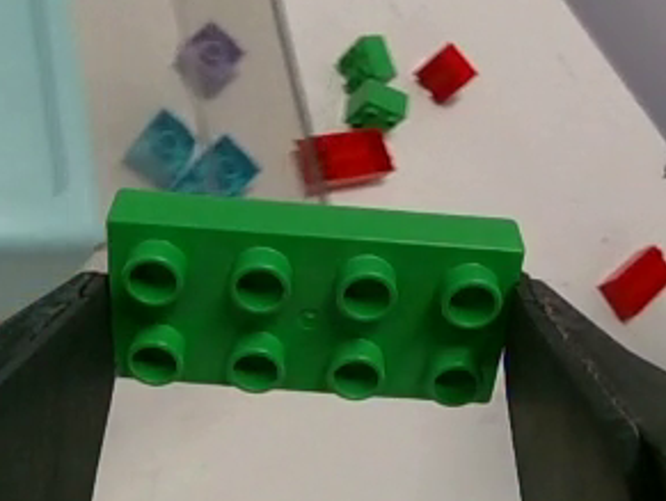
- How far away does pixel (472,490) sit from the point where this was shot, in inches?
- Relative to the camera, pixel (472,490) sits at a depth of 22.1in.
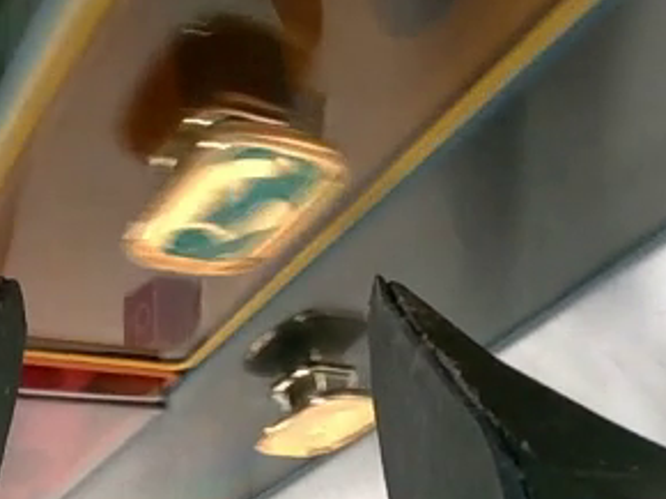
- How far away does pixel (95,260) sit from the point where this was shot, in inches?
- Relative to the camera, pixel (95,260) sits at a depth of 6.9in.
